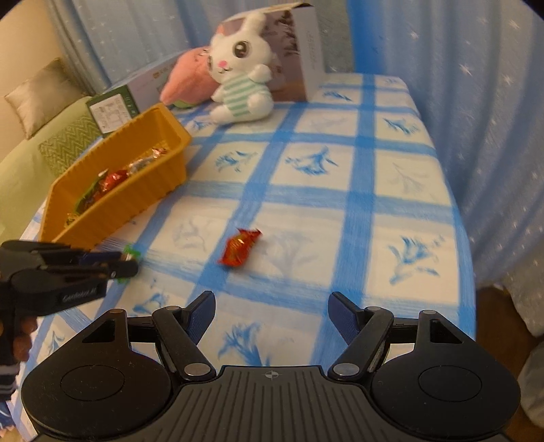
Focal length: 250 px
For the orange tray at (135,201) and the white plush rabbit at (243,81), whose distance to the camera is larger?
white plush rabbit
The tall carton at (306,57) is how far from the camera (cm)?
36.6
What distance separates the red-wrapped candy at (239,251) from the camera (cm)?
22.9
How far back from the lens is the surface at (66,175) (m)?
0.352
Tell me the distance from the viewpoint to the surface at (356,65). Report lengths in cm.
49.0
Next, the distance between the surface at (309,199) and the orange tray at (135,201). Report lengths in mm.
219
